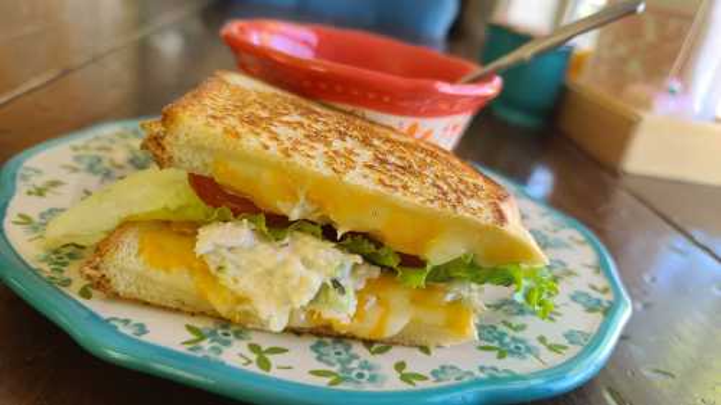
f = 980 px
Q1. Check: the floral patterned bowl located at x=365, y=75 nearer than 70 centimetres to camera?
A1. Yes.

